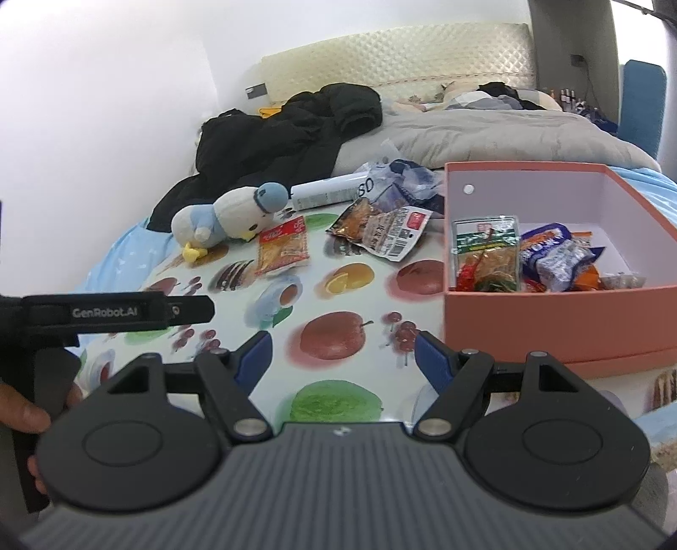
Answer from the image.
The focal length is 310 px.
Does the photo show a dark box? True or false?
False

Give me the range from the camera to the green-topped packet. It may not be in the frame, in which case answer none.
39.3 centimetres

